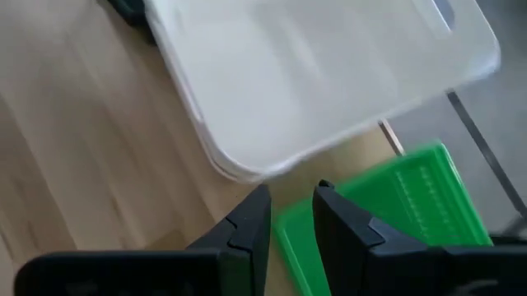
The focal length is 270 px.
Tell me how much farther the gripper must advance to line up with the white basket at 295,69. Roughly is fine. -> 19 cm
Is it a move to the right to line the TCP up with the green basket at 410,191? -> yes
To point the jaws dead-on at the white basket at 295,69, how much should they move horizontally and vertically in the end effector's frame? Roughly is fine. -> right 2 cm; up 4 cm
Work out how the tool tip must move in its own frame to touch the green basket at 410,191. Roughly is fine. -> right 12 cm; down 7 cm; forward 12 cm
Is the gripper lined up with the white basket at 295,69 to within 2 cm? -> no
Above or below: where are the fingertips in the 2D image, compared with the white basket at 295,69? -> below
